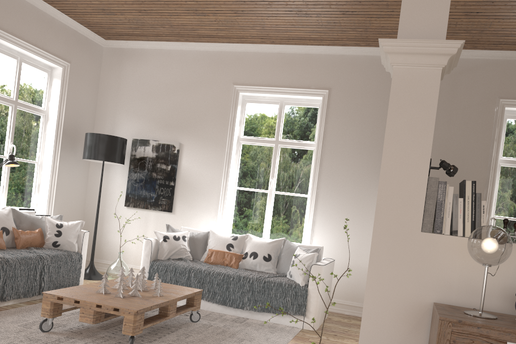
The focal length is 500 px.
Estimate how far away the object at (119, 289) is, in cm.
382.2
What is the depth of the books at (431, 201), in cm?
255.1
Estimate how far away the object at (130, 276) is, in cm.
430.2
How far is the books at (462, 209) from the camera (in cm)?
250.9
